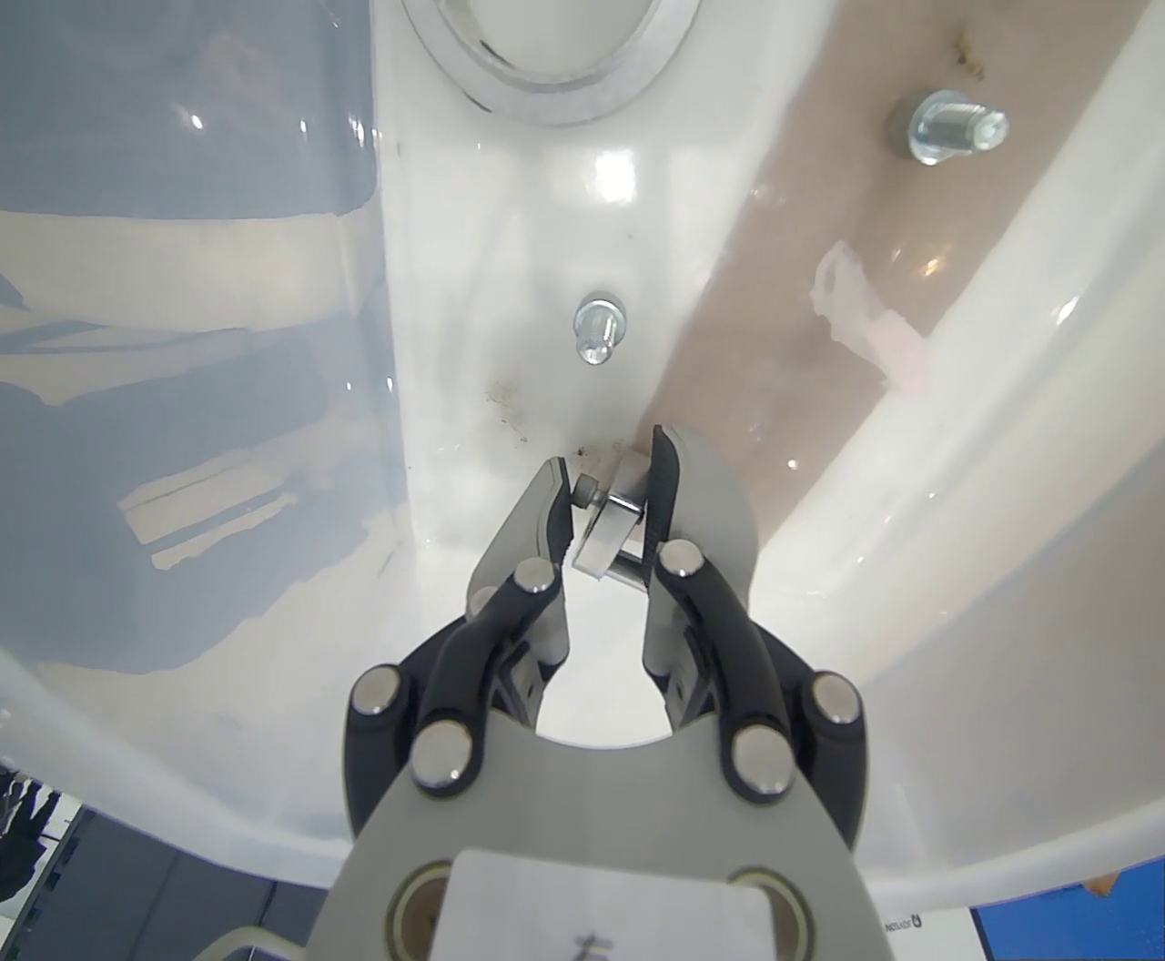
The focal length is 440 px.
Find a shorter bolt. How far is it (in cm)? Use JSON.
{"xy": [598, 328], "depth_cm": 11.0}
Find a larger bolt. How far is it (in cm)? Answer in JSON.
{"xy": [946, 127], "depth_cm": 7.5}
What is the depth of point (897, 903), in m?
0.109
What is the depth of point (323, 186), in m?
0.088
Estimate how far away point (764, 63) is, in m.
0.078
